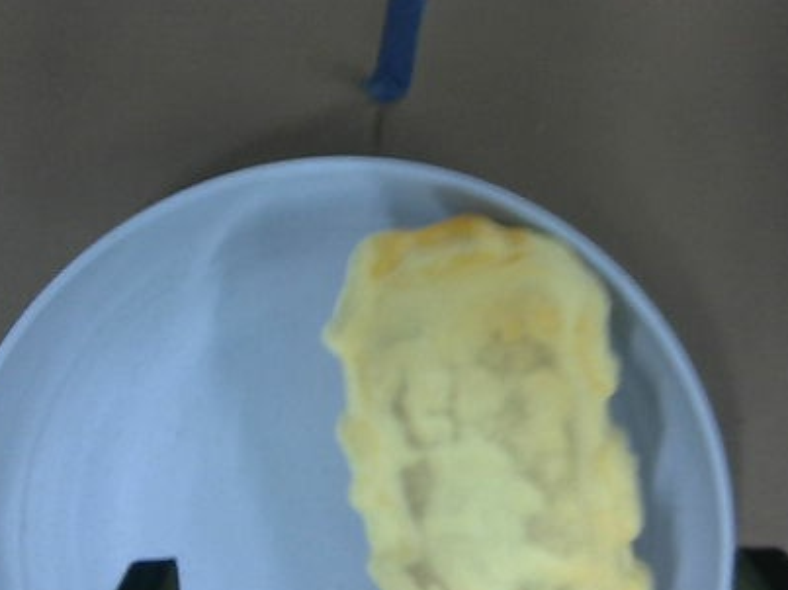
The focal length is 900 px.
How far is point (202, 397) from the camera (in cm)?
24.4
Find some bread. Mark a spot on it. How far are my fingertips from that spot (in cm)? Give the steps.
Where the fingertips would meet: at (452, 577), depth ≈ 16.0 cm
Bread: at (493, 493), depth ≈ 20.5 cm
Forward = object depth - fingertip depth = 20.5 - 16.0 = 4.5 cm
Right of the fingertips ≈ 1.2 cm
Down from the fingertips ≈ -0.2 cm
Total distance = sqrt(forward^2 + right^2 + down^2) = sqrt(4.5^2 + 1.2^2 + (-0.2)^2) = 4.7 cm
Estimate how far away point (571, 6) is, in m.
0.248
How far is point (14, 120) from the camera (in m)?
0.244
